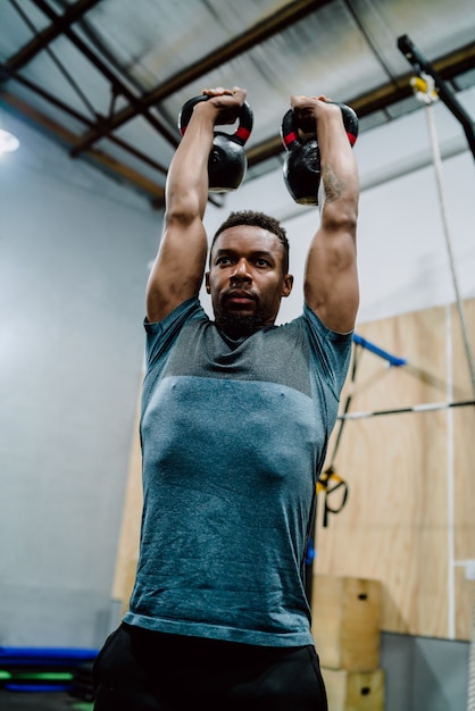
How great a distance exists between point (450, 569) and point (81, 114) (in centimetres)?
484

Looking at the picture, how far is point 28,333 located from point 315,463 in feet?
14.3

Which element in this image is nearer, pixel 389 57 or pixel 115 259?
pixel 389 57

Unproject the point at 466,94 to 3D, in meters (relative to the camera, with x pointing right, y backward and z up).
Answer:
(1.59, -4.20, 1.81)

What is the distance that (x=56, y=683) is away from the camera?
13.9 ft

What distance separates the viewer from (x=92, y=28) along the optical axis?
15.8 feet

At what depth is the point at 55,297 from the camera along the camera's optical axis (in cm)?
535

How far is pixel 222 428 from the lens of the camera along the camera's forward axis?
1.19m

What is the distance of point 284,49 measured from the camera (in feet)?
14.6

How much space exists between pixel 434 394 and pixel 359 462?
24.7 inches

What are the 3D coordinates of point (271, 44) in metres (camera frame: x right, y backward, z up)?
(0.25, -4.46, 2.29)

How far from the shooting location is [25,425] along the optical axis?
4.98 m

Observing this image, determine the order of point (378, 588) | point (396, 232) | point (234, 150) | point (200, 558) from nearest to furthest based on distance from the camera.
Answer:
point (200, 558)
point (234, 150)
point (378, 588)
point (396, 232)

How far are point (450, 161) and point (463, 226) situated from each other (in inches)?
19.6

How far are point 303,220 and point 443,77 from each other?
138cm

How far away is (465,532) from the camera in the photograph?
319cm

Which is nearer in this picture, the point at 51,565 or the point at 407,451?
the point at 407,451

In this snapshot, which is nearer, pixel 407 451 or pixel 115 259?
pixel 407 451

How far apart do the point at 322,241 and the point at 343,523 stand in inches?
105

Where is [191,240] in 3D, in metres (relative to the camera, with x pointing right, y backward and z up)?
(-0.11, -1.48, 0.28)

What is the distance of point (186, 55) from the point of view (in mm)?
4793

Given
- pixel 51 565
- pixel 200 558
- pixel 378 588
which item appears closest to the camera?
pixel 200 558

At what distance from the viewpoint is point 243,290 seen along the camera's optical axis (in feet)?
4.69
